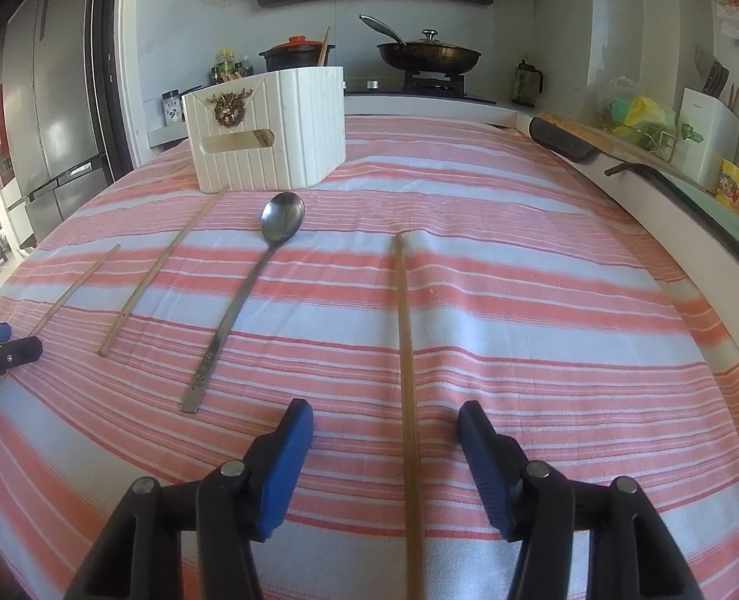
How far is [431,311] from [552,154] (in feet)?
1.735

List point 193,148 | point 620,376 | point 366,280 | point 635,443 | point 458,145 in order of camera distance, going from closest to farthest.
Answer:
point 635,443 → point 620,376 → point 366,280 → point 193,148 → point 458,145

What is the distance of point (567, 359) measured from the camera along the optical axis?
0.450ft

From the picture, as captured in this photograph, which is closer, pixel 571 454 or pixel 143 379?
pixel 571 454

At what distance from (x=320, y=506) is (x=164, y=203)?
37.7 cm

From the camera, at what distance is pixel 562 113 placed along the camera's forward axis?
2.440ft

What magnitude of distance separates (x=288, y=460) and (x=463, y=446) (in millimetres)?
61

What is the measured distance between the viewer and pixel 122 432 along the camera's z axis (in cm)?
10.6

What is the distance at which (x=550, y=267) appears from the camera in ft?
0.648

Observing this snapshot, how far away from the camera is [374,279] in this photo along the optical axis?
0.618 ft

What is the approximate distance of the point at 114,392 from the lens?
0.123 metres

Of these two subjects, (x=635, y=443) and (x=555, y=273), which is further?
(x=555, y=273)

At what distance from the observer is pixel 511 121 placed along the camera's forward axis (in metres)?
0.636

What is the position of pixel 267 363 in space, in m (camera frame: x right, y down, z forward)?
(-0.048, 0.029, 0.142)

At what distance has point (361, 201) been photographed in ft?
0.892

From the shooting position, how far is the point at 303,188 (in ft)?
0.998

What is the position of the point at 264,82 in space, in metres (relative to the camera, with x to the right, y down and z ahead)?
(-0.097, -0.199, 0.231)

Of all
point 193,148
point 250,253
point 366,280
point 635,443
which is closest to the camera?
point 635,443

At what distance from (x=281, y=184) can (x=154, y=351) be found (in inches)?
8.37

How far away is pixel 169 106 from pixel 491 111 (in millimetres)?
916

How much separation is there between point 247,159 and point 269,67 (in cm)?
85.4

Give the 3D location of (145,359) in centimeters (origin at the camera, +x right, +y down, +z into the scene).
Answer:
(-12.3, 3.0, 14.2)

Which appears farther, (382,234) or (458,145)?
(458,145)
